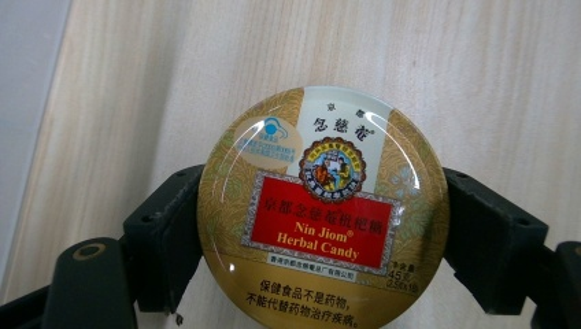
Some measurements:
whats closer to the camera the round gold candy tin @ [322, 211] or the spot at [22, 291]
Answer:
the round gold candy tin @ [322, 211]
